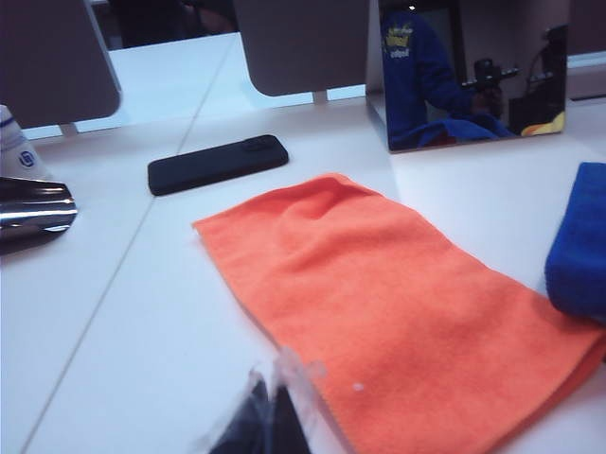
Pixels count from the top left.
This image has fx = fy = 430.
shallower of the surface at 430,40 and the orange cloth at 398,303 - The orange cloth at 398,303
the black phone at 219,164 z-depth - 50 cm
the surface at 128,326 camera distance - 31 cm
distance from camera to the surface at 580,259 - 23 cm
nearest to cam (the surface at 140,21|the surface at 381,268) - The surface at 381,268
